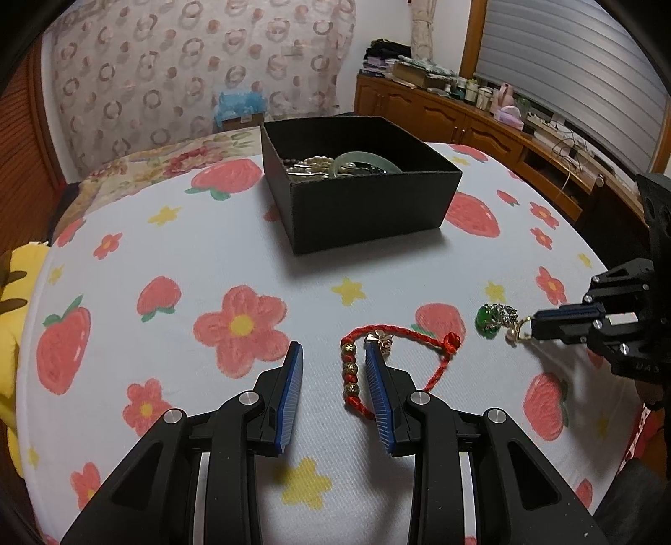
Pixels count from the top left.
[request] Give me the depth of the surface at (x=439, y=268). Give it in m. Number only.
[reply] 0.176
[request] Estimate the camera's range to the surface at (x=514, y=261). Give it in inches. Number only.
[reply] 7.6
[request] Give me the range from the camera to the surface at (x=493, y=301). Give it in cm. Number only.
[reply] 16.2
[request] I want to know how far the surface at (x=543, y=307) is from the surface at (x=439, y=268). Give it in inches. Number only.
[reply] 4.1
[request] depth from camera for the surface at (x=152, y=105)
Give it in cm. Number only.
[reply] 112.0
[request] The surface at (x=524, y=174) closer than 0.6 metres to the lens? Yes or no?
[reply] no
